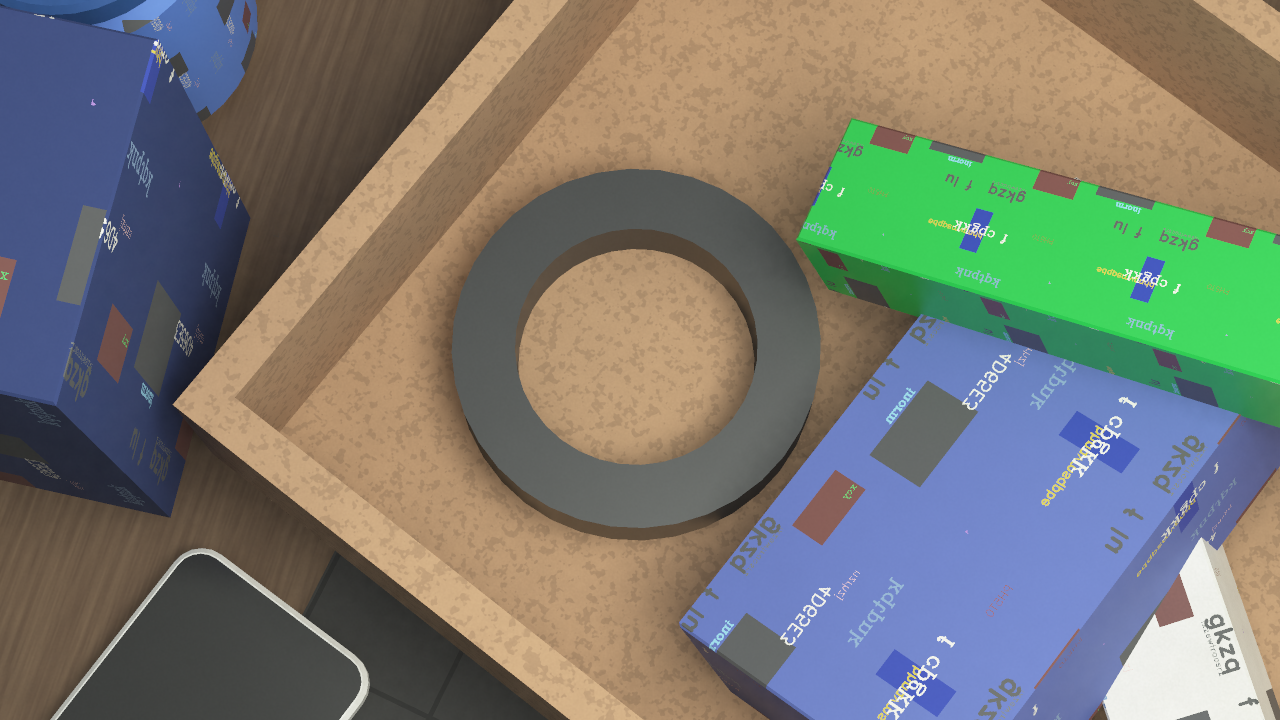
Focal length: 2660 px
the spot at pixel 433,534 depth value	84.3 cm.
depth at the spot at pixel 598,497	82.2 cm.
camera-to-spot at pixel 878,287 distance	79.4 cm.
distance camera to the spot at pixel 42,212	69.2 cm.
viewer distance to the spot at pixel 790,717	78.2 cm.
